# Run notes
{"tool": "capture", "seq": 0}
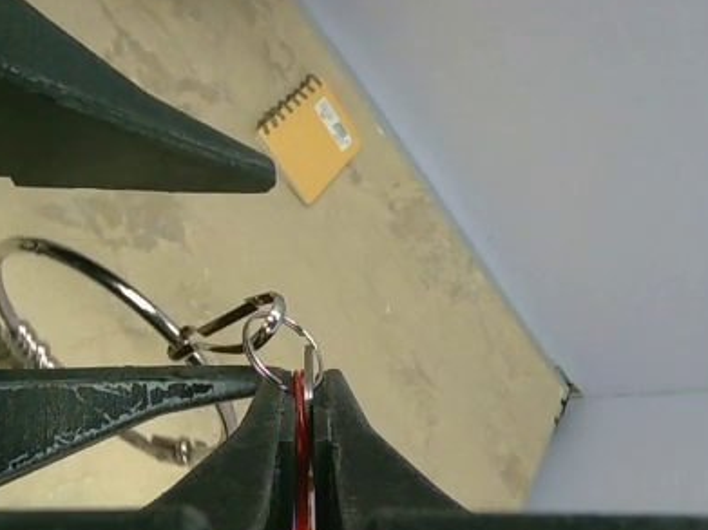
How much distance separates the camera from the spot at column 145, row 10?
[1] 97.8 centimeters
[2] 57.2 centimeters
2
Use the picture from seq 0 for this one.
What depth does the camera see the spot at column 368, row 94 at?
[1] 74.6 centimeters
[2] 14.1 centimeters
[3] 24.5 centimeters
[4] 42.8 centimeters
1
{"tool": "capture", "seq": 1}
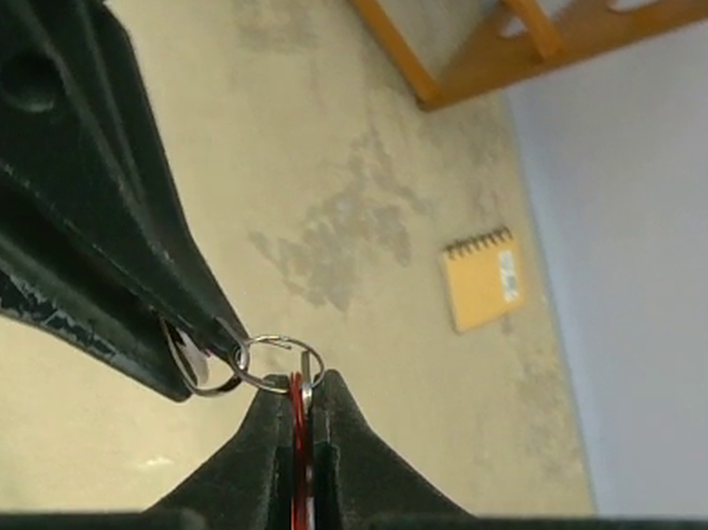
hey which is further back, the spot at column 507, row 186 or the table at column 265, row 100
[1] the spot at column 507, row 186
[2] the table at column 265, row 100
1
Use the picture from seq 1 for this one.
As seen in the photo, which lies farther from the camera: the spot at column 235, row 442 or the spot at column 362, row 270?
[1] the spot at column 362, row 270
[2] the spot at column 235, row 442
1
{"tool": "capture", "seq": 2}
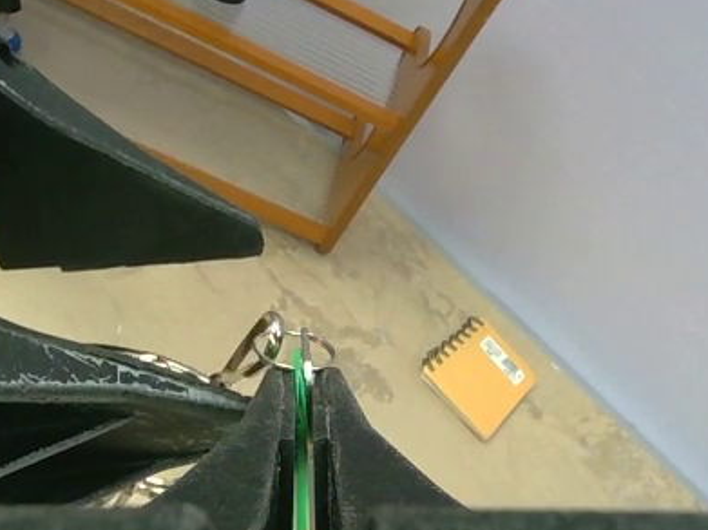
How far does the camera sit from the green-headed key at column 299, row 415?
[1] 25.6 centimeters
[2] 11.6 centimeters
2
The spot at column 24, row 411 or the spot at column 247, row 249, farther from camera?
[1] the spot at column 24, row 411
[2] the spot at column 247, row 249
2
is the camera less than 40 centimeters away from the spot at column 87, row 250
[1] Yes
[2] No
1
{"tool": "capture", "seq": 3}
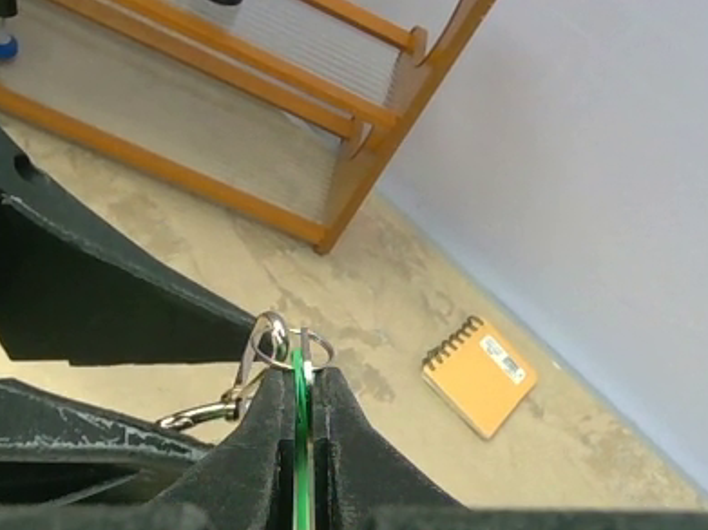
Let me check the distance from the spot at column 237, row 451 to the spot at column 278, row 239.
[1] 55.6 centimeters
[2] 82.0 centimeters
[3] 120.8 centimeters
1
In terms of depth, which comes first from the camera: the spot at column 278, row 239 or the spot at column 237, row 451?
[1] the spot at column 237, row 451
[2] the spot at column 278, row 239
1
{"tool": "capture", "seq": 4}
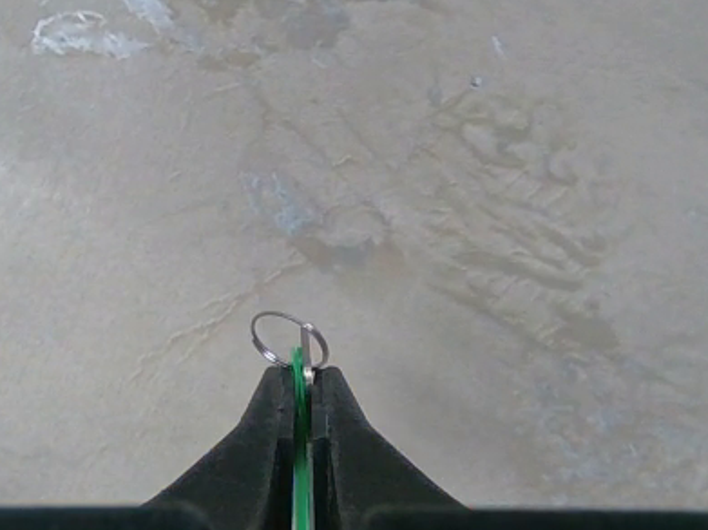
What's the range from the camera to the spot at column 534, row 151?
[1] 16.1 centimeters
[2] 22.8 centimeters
2
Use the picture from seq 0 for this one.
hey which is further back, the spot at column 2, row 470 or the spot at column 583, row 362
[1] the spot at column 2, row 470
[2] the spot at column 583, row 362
2
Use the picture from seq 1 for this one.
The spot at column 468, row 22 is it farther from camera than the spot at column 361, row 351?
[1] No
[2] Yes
2
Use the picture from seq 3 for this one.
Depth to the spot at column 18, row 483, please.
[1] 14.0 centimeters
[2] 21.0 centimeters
1
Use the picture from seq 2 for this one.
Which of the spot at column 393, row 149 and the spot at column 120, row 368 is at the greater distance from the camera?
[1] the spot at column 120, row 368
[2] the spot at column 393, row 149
2
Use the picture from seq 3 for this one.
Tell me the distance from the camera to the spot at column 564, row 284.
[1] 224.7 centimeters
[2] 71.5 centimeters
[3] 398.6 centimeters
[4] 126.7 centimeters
2
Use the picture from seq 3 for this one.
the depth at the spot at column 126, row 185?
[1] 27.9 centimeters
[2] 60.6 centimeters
2
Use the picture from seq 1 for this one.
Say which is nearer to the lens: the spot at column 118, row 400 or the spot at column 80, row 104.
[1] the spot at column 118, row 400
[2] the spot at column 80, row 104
2
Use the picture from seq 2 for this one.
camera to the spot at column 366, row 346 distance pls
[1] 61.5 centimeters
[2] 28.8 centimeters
1
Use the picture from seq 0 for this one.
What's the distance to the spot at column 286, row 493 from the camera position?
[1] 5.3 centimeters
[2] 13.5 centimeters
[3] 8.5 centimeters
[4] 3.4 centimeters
3
